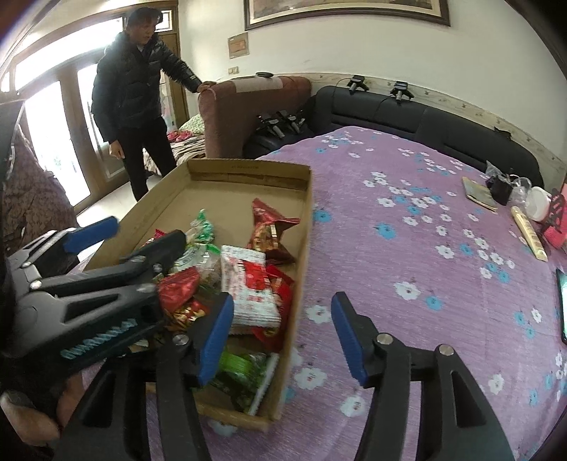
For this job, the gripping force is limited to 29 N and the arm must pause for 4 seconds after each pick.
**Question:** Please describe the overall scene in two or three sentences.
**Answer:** A black gripper is positioned over a table covered with a purple floral cloth, beside an open cardboard box of colourful packets. A person in a dark jacket stands in the background near glass doors, with one hand on a brown sofa. Several other items, including a white mug, rest on the far right of the table.

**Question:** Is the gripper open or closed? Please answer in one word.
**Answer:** Open

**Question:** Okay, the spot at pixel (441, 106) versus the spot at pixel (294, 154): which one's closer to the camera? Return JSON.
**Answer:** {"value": "spot at pixel (294, 154)"}

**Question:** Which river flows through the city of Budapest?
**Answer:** The Danube

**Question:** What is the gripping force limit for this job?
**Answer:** 29 N

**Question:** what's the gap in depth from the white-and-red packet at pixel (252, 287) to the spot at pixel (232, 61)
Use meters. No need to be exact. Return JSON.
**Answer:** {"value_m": 1.66}

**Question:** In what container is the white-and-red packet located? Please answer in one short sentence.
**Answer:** The white-and-red packet is in the cardboard box.

